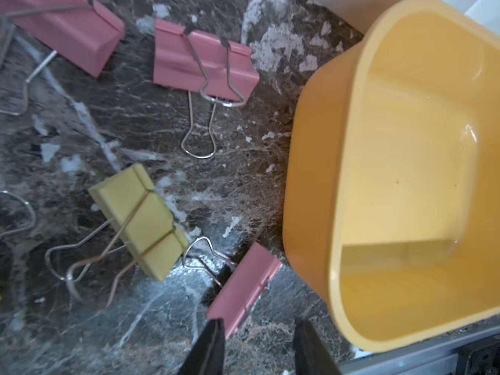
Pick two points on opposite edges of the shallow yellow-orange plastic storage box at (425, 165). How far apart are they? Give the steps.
Actual size ≈ 16.9 cm
Edges: (385, 350), (459, 12)
Size in the image = √((459 - 385)² + (350 - 12)²) = 346 px
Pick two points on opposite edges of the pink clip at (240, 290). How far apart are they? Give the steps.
Actual size ≈ 2.0 cm
Edges: (227, 281), (255, 300)
Size in the image = √((255 - 227)² + (300 - 281)²) = 34 px
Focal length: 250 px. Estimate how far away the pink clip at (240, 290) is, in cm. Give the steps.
Depth = focal length × actual size / size in the image = 250 × 2.0 / 34 = 14.7 cm
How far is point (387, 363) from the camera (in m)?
0.25
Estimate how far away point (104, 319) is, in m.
0.13
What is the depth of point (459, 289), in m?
0.21
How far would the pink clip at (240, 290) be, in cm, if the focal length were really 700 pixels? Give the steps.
Depth = focal length × actual size / size in the image = 700 × 2.0 / 34 = 41.2 cm
